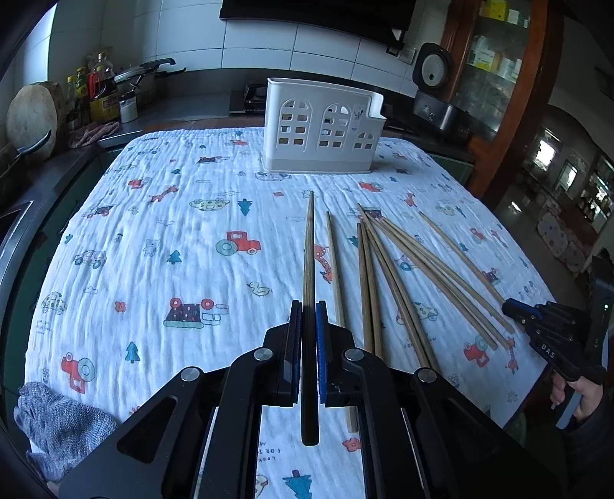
Depth comparison between point [189, 358] and point [210, 220]: which is farther?
A) point [210, 220] B) point [189, 358]
Answer:
A
Depth reading at point [273, 174]?
A) 35 cm B) 51 cm
Answer:
A
Point [169, 273] or point [443, 301], farther from camera?
A) point [443, 301] B) point [169, 273]
Answer:
A
For my depth test, please say which of point [156, 279] and point [334, 433] is the farther object.
A) point [156, 279] B) point [334, 433]
Answer:
A
